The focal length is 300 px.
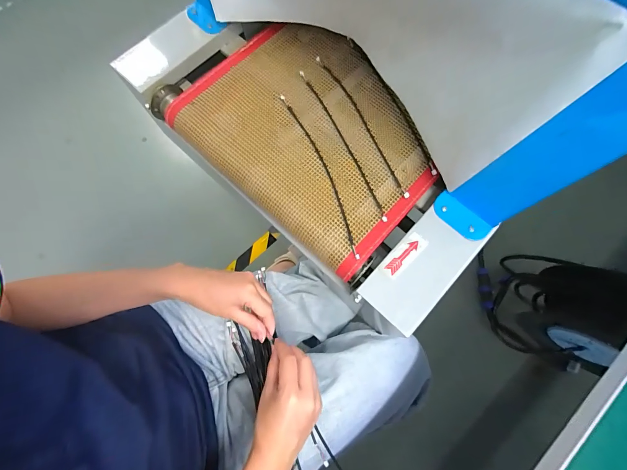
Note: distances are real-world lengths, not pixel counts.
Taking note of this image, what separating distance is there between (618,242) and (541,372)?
59.1cm

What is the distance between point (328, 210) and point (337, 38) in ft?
1.034

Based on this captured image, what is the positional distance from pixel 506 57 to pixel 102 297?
45.7 cm

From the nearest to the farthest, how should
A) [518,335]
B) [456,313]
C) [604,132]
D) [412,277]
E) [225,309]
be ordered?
[604,132] < [225,309] < [412,277] < [518,335] < [456,313]

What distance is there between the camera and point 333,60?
51.5 cm

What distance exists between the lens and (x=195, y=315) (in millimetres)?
452

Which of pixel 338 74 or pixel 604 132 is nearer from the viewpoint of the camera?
pixel 604 132

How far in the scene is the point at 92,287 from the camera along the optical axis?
13.36 inches

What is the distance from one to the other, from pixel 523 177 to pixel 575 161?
50mm

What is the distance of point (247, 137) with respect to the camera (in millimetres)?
482

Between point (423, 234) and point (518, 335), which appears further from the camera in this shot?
point (518, 335)

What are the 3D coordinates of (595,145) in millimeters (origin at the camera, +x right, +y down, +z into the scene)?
(220, -70, 237)

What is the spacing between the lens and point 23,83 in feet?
5.378

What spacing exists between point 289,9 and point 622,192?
1.301 meters

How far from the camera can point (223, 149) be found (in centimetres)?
47.7

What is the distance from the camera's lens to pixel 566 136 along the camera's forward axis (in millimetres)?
245

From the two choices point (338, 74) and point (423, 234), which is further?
point (338, 74)

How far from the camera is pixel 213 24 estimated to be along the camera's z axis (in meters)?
0.522

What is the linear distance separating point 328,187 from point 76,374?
0.350m

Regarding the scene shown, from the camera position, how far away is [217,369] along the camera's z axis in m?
0.452

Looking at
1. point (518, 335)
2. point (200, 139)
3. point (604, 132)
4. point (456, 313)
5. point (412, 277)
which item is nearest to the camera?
point (604, 132)

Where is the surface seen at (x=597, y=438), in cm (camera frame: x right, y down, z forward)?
(21.7, 15.6, 23.2)

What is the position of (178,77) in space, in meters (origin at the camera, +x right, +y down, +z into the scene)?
(-0.229, -0.267, 0.514)
